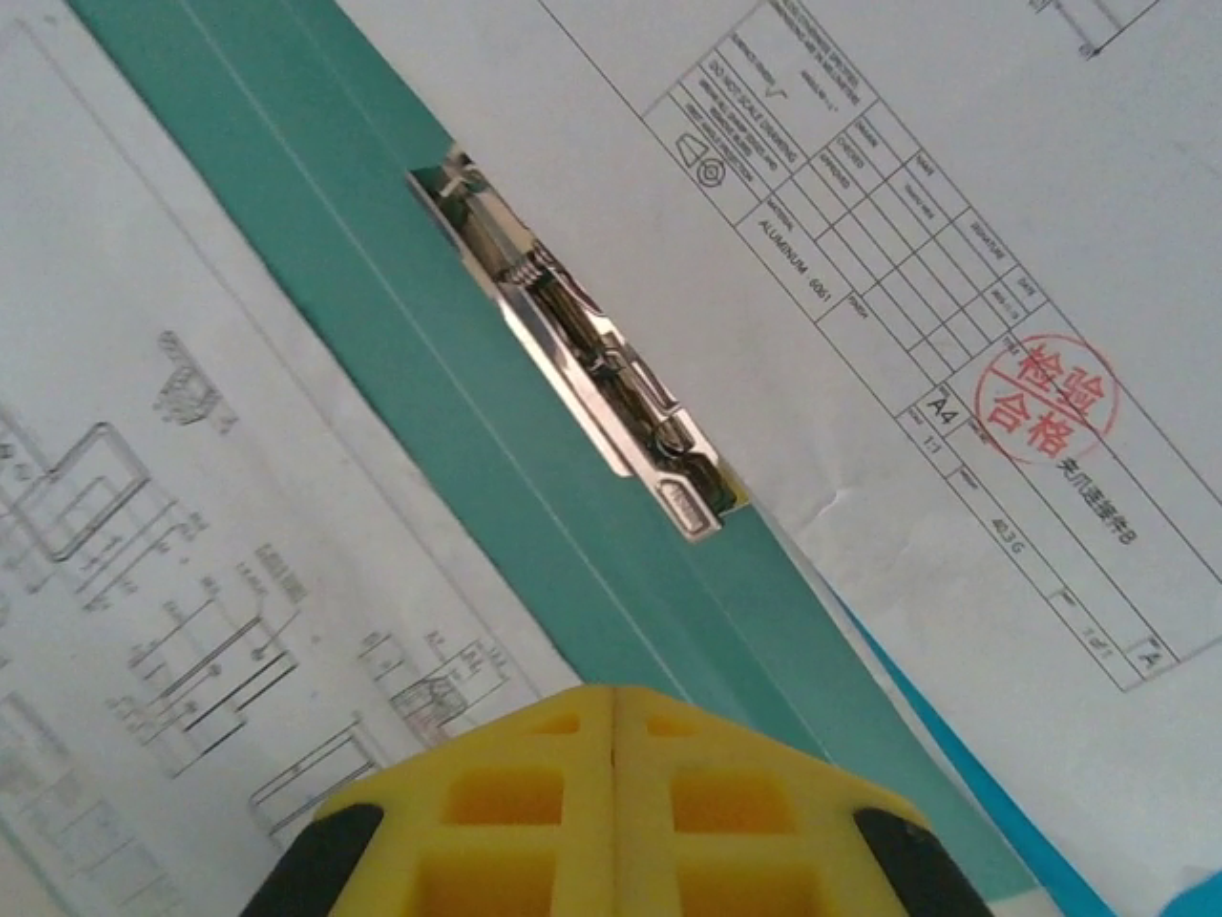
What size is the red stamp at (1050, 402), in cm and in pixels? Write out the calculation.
Actual size ≈ 2.5 cm
Edge pixels: (1010, 349), (1087, 451)
Size in pixels = √((1087 − 1010)² + (451 − 349)²) = 128 px
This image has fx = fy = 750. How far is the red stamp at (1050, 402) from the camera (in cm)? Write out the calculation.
Depth = focal length × actual size / size in pixels = 750 × 2.5 / 128 = 14.6 cm
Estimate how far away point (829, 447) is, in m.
0.156
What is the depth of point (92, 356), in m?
0.202
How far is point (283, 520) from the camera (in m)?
0.197
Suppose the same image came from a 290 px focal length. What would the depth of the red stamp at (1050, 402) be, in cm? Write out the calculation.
Depth = focal length × actual size / size in pixels = 290 × 2.5 / 128 = 5.7 cm
